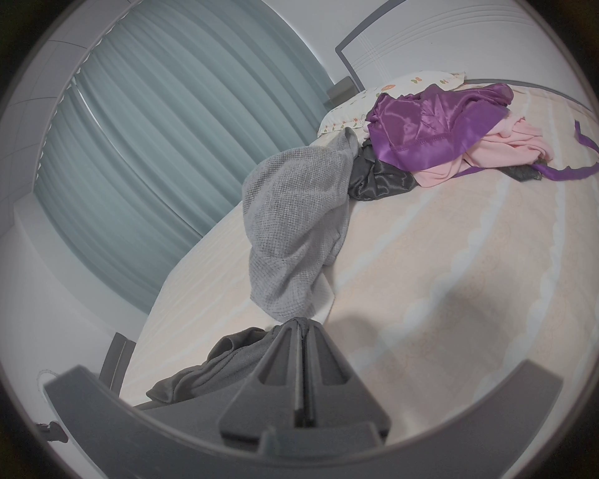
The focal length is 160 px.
What's the length of the vector from the spot at pixel (177, 210) to the spot at pixel (409, 352)? (Unit: centimetres) Tell me briefly. -> Somewhere around 158.1 cm.
How far off is the spot at pixel (289, 296) from the spot at pixel (363, 222)? (Unit: centimetres) Tell me briefly. -> About 13.6 cm, straight-line.
The spot at pixel (198, 335) vs the spot at pixel (289, 296): is the first one nearer the camera? Write 1 for yes and 0 for no. -> 0
Which is the more distant of the spot at pixel (282, 196) and the spot at pixel (409, 352)? Tell me briefly. -> Probably the spot at pixel (282, 196).
From the camera's point of view, is the spot at pixel (401, 355) or the spot at pixel (363, 222) farther away? Tell me briefly. -> The spot at pixel (363, 222) lies farther out.
Checking: how far is the spot at pixel (282, 196) from the spot at pixel (198, 335)? (Unit: centimetres) Tell me briefly. -> Roughly 29.5 cm in a straight line.
Camera distance of the spot at pixel (177, 210)? (Unit: centimetres) Tell me briefly. -> It's 116.6 cm away.
